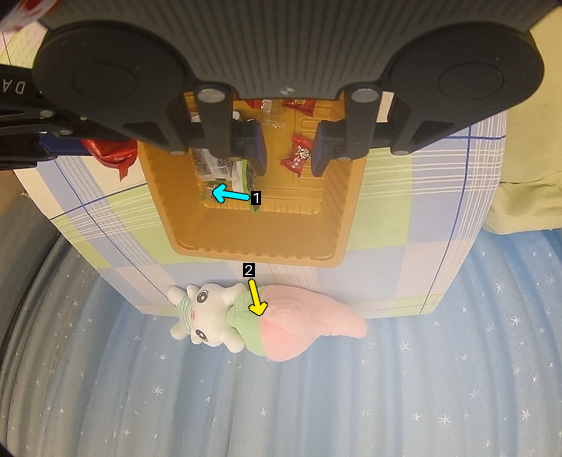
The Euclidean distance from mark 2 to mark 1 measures 7.9 inches.
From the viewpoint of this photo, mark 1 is 11.9 inches away.
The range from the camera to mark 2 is 15.7 inches.
